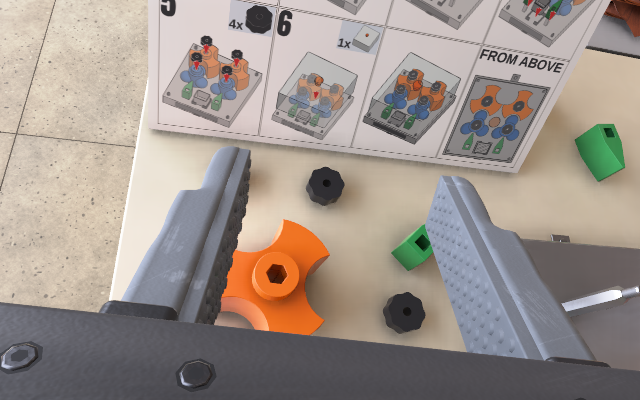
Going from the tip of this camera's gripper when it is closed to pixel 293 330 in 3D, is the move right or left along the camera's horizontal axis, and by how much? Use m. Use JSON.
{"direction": "left", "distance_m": 0.028}

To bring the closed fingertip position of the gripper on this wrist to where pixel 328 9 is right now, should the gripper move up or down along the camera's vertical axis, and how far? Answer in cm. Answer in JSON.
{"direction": "up", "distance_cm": 16.7}

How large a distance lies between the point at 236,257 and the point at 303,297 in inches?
2.49

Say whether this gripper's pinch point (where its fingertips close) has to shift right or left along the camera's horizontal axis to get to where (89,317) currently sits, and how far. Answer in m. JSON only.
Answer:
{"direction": "left", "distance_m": 0.038}

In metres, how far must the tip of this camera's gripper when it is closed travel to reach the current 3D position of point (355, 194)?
0.357

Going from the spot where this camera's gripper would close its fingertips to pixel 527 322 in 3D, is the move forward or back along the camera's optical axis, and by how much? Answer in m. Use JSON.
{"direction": "back", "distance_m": 0.059}

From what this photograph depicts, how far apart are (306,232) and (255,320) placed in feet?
0.287

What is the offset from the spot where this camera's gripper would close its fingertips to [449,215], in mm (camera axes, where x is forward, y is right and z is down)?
(-16, 30, 8)

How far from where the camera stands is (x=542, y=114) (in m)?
0.520

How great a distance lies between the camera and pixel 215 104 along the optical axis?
0.467 meters

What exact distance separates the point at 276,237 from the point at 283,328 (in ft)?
0.299

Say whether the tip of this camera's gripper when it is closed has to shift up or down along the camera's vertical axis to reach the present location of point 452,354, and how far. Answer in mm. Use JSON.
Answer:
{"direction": "down", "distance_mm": 25}

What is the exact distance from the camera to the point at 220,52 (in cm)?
43.7

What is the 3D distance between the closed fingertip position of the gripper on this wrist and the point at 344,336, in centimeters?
32.2

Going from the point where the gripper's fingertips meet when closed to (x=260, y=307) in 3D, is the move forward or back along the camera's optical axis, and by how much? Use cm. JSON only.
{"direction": "forward", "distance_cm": 22.0}

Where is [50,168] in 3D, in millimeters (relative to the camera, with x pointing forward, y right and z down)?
(1238, -704, -82)

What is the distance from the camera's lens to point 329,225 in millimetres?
487

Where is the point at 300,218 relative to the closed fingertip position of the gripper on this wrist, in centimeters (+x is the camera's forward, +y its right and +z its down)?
(32.9, -2.7, 2.2)

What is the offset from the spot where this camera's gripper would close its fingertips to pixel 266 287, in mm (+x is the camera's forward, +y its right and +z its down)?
(211, -48, 71)

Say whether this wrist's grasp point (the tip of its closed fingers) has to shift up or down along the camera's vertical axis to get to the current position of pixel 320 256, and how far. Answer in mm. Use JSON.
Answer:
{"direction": "down", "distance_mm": 51}
